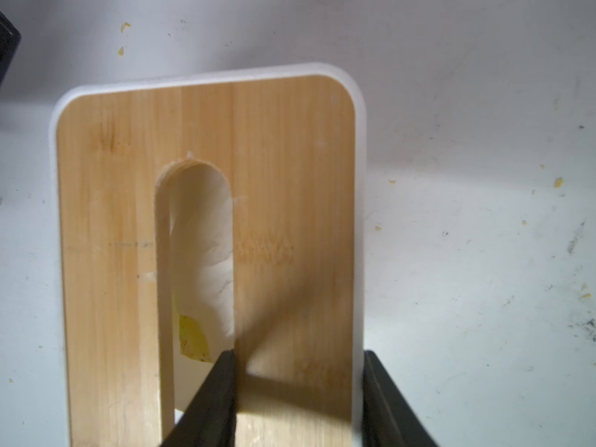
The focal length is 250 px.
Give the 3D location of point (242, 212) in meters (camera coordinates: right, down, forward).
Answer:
(-0.019, -0.003, 0.084)

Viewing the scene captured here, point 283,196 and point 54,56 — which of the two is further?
point 54,56

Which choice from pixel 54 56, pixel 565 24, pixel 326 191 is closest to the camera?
pixel 326 191

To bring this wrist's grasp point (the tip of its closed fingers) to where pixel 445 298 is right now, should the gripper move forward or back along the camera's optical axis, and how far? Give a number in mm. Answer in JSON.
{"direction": "forward", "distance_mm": 97}

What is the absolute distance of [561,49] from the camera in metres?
0.15

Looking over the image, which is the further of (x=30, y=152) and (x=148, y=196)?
(x=30, y=152)

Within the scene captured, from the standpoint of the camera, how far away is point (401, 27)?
0.532 feet

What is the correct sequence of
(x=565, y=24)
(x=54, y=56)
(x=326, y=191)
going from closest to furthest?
(x=326, y=191) < (x=565, y=24) < (x=54, y=56)

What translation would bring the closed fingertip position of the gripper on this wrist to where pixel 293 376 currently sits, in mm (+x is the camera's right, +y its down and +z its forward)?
(-1, -4, -13)

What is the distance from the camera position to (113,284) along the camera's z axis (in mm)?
95

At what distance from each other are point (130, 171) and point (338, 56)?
14.7 cm

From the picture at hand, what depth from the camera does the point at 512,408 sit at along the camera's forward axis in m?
0.20

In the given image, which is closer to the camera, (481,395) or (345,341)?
(345,341)

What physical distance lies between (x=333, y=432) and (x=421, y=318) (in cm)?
14.4

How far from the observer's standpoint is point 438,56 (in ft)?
0.54

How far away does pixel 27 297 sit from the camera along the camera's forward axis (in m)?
0.23

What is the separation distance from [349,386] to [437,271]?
14.1cm

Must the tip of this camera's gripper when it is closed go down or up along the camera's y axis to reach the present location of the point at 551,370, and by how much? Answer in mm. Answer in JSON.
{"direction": "down", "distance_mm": 55}

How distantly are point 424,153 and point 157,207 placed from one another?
0.550 ft

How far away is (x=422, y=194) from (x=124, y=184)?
0.579ft

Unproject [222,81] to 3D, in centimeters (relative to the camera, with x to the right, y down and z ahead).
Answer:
(-2.5, -4.4, 8.3)

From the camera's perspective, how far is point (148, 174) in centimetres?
9.0

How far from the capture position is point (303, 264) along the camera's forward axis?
8.0cm

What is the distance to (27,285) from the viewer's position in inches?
9.16

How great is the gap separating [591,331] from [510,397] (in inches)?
2.91

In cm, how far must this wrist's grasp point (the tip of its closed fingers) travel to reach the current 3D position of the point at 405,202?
13.3

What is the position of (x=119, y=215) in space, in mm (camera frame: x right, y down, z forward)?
(-67, -3, 93)
